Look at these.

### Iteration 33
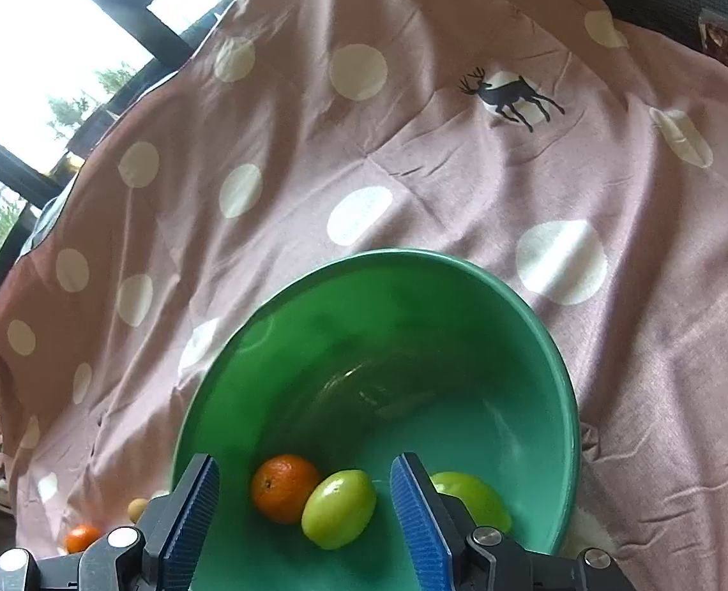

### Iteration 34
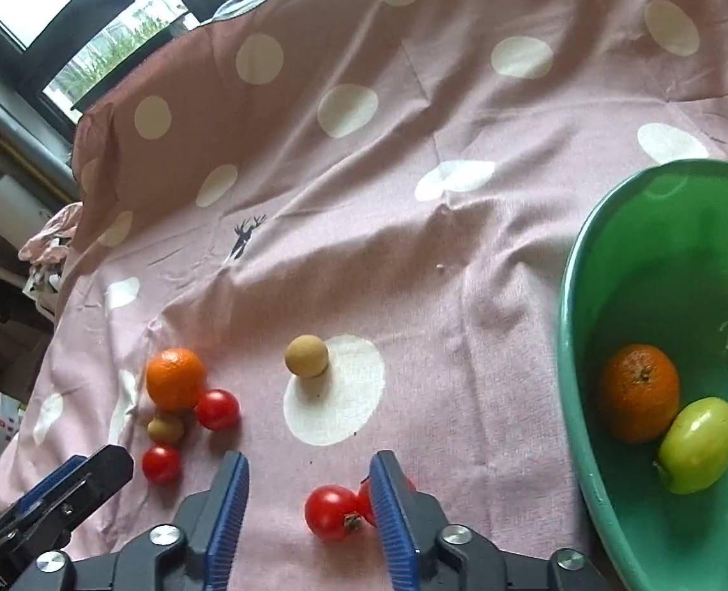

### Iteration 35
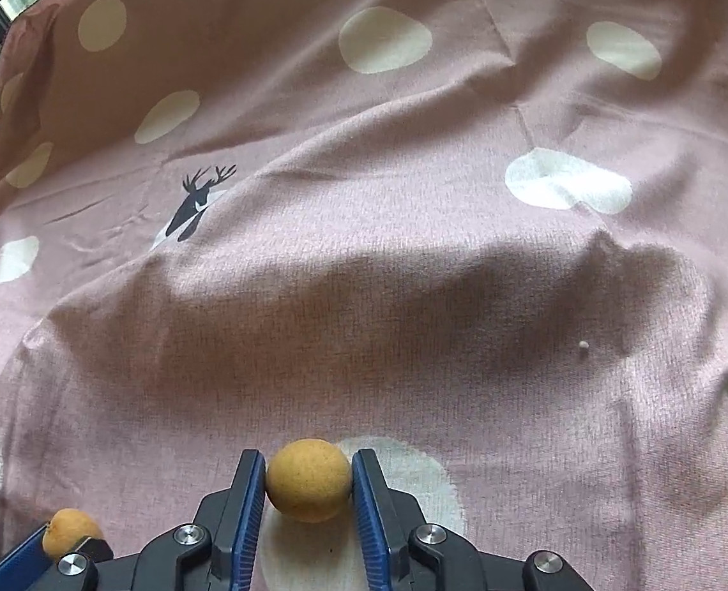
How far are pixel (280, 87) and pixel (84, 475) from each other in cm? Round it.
The 3D distance between pixel (280, 87) and pixel (84, 475) comes to 27 centimeters.

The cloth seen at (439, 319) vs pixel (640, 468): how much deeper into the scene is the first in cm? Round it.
From the camera, the cloth seen at (439, 319) is more distant than pixel (640, 468) by 4 centimeters.

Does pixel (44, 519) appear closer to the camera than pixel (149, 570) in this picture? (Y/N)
N

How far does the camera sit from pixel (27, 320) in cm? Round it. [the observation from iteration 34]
From the lens, pixel (27, 320) is about 102 centimeters away.

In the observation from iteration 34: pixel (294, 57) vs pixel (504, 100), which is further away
Depth comparison of pixel (294, 57) and pixel (504, 100): the farther is pixel (294, 57).

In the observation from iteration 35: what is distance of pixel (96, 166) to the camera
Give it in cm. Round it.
In camera coordinates, pixel (96, 166) has a depth of 28 centimeters.

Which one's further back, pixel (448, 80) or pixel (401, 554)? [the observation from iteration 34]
For pixel (448, 80) versus pixel (401, 554), the deeper object is pixel (448, 80).

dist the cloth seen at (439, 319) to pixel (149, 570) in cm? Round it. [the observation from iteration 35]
The direct distance between the cloth seen at (439, 319) and pixel (149, 570) works out to 11 centimeters.

